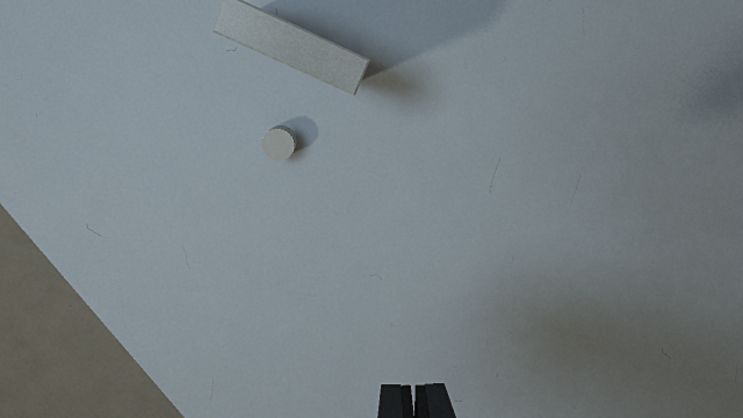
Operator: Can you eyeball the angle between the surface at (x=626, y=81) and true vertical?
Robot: 90 deg
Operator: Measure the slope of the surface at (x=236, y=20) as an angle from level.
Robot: 0 deg
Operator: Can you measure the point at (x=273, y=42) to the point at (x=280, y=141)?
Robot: 80 mm
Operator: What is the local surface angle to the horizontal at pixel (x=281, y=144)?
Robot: 0 deg
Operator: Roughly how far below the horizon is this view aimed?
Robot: 73 deg
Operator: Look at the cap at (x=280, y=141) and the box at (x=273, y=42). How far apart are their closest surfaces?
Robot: 35 mm
